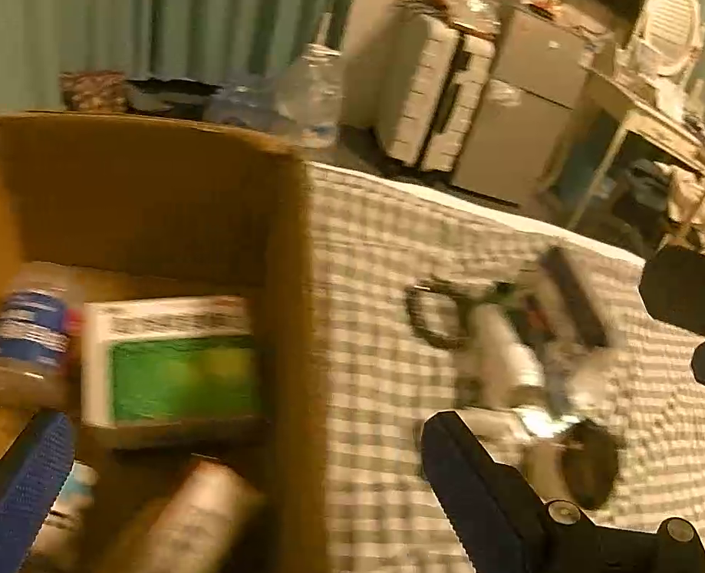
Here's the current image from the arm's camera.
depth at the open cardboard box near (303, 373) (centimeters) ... 19.9
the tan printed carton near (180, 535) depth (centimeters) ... 16.7
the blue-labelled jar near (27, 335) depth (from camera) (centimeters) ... 23.4
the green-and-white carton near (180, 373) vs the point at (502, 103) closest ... green-and-white carton near (180, 373)
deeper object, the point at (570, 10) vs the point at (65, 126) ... point at (570, 10)
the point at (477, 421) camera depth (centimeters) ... 36.6
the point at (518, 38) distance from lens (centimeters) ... 145.8
